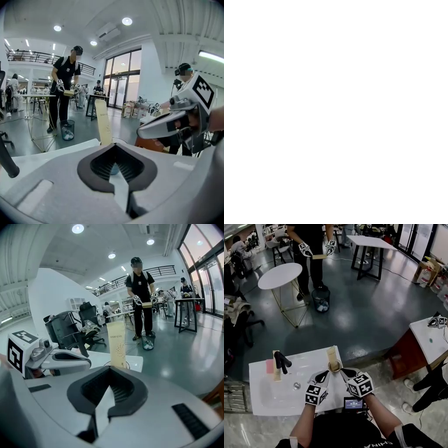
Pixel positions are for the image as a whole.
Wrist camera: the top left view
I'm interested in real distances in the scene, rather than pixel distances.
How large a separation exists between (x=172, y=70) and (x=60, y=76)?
4111mm

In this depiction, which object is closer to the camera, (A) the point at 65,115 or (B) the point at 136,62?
(A) the point at 65,115

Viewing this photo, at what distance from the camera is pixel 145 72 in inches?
115.15

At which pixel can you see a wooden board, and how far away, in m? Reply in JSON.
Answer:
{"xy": [103, 122], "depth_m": 0.172}

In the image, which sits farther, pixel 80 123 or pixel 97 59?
pixel 97 59

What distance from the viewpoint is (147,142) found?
789 millimetres

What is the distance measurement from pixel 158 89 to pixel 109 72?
4258 millimetres

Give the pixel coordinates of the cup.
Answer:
[113,168]

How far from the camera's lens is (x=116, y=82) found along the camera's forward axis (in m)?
4.683

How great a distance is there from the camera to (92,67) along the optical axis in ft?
18.517

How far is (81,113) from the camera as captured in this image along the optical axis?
2.443 meters

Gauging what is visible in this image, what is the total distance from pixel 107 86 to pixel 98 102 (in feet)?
18.246

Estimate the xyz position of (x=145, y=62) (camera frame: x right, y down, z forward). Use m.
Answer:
(1.818, -2.714, 2.836)

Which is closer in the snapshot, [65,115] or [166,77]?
[65,115]

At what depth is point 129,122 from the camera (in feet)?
7.598

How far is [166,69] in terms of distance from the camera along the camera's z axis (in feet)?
7.296

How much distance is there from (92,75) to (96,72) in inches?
21.27

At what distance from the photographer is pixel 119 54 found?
4409 mm

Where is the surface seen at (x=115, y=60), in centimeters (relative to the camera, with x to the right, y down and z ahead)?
(21.8, -439.1, 472.1)
